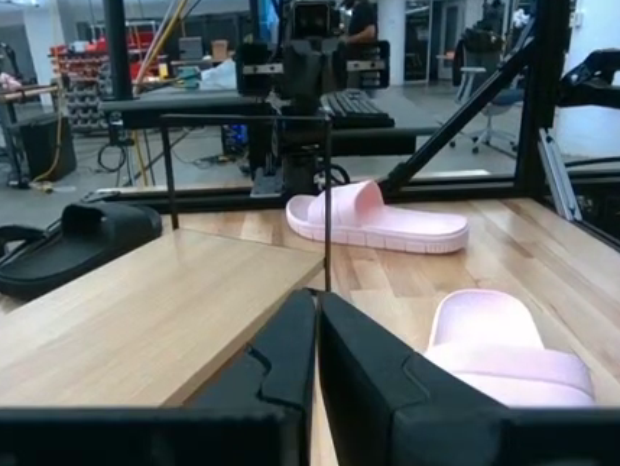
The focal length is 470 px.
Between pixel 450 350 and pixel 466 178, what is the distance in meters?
0.567

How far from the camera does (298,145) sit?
72.9 centimetres

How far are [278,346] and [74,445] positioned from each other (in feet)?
0.143

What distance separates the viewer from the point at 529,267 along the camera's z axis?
564 mm

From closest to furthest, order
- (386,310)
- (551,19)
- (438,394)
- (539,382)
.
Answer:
(438,394) < (539,382) < (386,310) < (551,19)

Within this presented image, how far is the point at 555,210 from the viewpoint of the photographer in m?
0.736

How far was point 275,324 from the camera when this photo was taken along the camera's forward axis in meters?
0.086

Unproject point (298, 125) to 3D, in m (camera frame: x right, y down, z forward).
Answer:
(-0.019, -0.163, 0.711)

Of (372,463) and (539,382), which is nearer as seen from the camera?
(372,463)

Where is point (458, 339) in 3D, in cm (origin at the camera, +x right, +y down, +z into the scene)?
(10.6, 7.6, 34.6)

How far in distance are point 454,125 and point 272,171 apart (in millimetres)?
315

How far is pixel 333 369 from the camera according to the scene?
0.086 metres

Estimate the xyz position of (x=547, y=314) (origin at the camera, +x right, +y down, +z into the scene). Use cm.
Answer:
(23.1, 8.0, 47.8)

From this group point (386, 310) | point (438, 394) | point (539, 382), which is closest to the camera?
point (438, 394)

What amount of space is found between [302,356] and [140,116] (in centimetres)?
101.6

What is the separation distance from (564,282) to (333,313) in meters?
0.516

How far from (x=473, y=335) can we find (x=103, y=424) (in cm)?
34.8

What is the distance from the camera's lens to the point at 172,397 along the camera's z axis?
306 mm

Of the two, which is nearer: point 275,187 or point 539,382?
point 539,382

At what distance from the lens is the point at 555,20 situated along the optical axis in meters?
0.686

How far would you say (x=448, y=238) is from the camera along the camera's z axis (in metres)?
0.592

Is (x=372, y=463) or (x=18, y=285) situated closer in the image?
(x=372, y=463)

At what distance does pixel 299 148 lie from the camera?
732 mm
